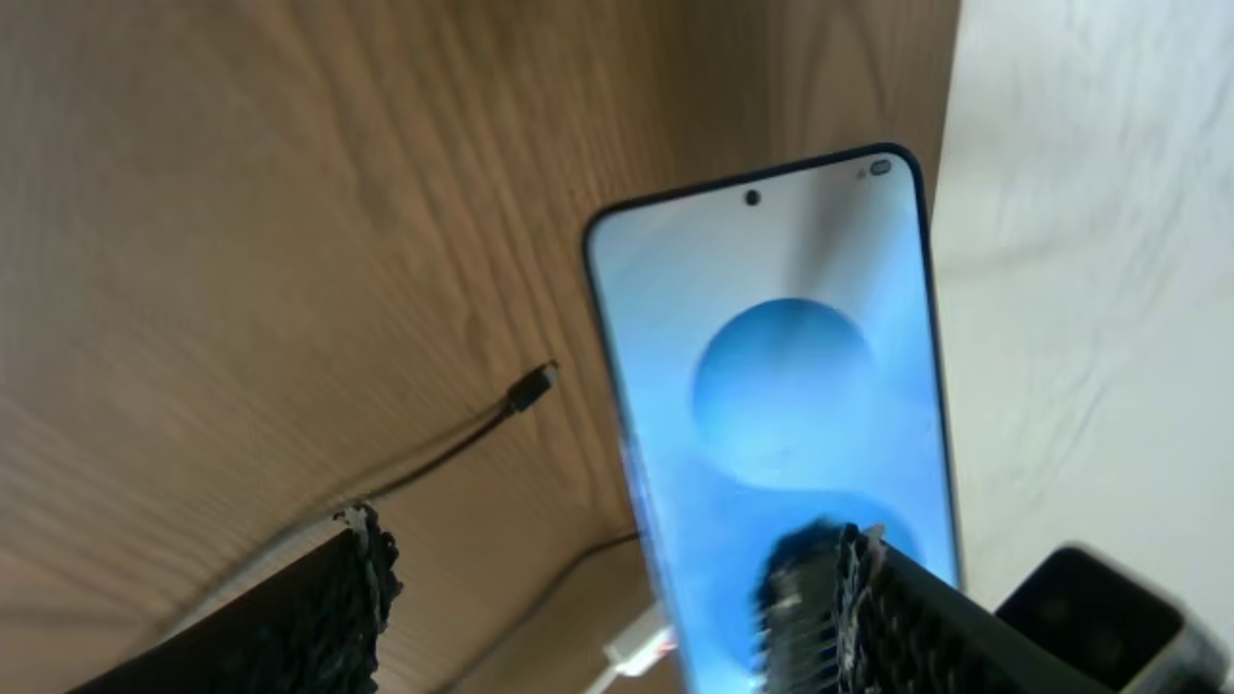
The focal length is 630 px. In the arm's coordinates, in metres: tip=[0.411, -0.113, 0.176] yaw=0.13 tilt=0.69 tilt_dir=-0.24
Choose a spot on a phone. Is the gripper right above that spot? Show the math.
Phone: pixel (760, 268)
Going straight down, the gripper lands at: (282, 169)
Error right in the picture ≈ 0.062 m
Error up in the picture ≈ 0.015 m (as if seen from straight overhead; perspective puts the point's pixel below the landing spot)
Picture right, in the arm's axes = (cos(yaw), sin(yaw)) = (cos(0.13), sin(0.13)) = (0.992, 0.130)
Picture up, in the arm's axes = (-sin(yaw), cos(yaw)) = (-0.130, 0.992)
Move = error right * picture right + error up * picture up = 0.062 * (0.992, 0.130) + 0.015 * (-0.130, 0.992) = (0.060, 0.023) m
Goal = tip + move = (0.411, -0.113) + (0.060, 0.023) = (0.471, -0.090) m
Length of the move = sqrt(0.060^2 + 0.023^2) = 0.064 m
Lined up (within 0.02 m)? 0.064 >= 0.02, so no
